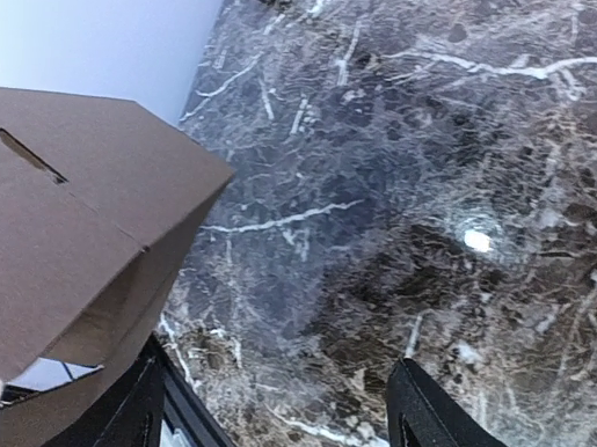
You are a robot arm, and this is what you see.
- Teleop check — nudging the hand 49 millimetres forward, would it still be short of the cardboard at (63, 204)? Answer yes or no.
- No.
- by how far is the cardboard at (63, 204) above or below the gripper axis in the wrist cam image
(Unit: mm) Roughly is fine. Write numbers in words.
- Forty millimetres up.
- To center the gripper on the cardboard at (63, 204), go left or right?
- Left.
